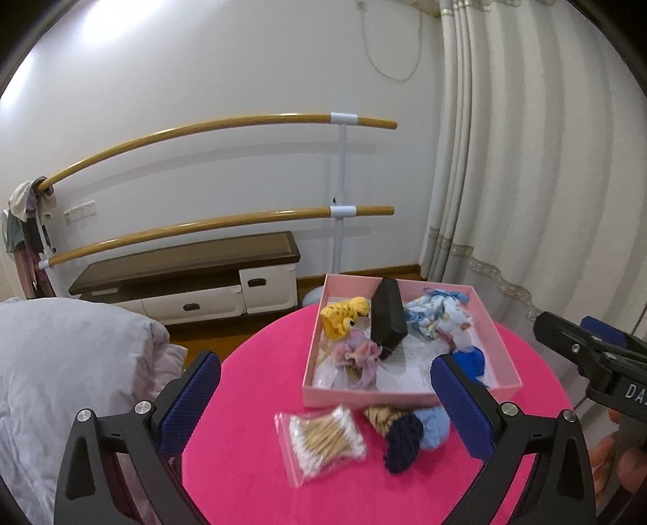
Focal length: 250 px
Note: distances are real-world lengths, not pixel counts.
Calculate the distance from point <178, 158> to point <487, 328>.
roughly 57.5 inches
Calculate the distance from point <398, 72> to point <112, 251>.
roughly 81.1 inches
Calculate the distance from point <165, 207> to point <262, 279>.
roughly 28.0 inches
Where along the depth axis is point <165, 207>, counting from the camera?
roughly 46.4 inches
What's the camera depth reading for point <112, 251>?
roughly 46.7 inches
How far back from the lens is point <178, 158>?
roughly 42.0 inches
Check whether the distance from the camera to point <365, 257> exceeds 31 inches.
yes
